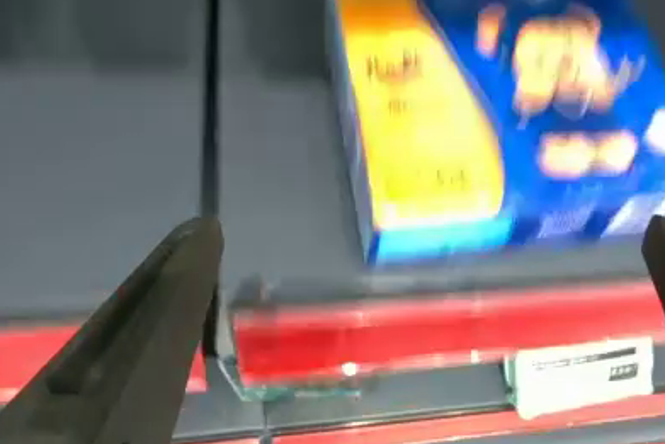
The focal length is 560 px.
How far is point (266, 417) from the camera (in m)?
0.64
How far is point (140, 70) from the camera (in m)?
0.29
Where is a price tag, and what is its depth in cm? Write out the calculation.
Pixel: (579, 376)
Edges: (507, 387), (653, 366)
Apparent span = sqrt((653 - 507)^2 + (387 - 366)^2) = 148 px
Real span ≈ 18.3 cm
Distance from the camera = focal length * real span / apparent span = 560 * 18.3 / 148 = 69.2 cm
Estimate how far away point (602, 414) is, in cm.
69.0
